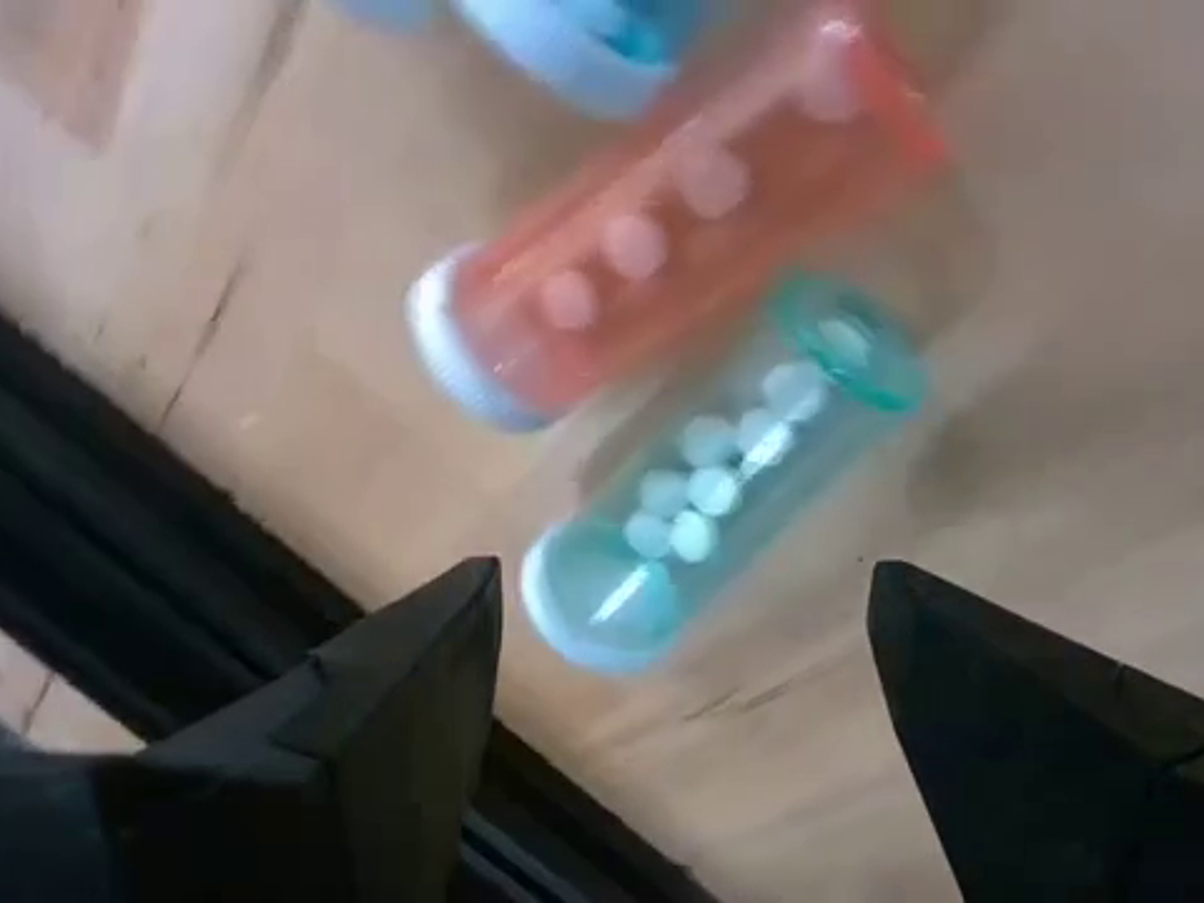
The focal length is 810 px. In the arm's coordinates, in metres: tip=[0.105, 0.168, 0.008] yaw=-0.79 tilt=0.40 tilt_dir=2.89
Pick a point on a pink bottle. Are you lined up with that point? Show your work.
Pink bottle: pixel (768, 154)
Where the gripper would land: (740, 511)
Gap right in the image ~ 0.000 m
Gap up in the image ~ 0.054 m
Image right, in the arm's axes = (cos(yaw), sin(yaw)) = (cos(-0.79), sin(-0.79)) = (0.704, -0.710)
Image up, in the arm's axes = (-sin(yaw), cos(yaw)) = (0.710, 0.704)
Move = gap right * image right + gap up * image up = 0.000 * (0.704, -0.710) + 0.054 * (0.710, 0.704) = (0.038, 0.038) m
New position = tip + move = (0.105, 0.168) + (0.038, 0.038) = (0.143, 0.206) m
Distance to move = sqrt(0.038**2 + 0.038**2) = 0.054 m
Lined up (within 0.02 m)? 0.054 >= 0.02, so no
